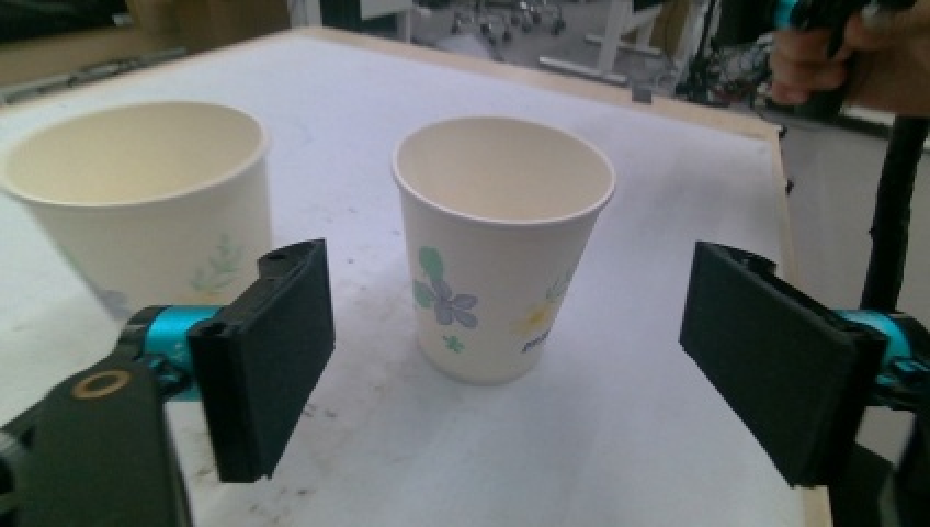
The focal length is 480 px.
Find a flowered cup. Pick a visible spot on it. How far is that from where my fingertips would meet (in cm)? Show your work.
Where the fingertips would meet: pixel (505, 294), depth ≈ 11.4 cm
Flowered cup: pixel (498, 247), depth ≈ 13.1 cm
Ahead = object depth - fingertip depth = 13.1 - 11.4 = 1.7 cm
Right of the fingertips ≈ 0.0 cm
Down from the fingertips ≈ -1.2 cm
Distance = √(ahead² + right² + down²) = √(1.7² + 0.0² + (-1.2)²) = 2.1 cm
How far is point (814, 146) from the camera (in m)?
2.122
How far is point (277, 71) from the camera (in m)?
0.443
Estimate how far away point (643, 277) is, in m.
0.241
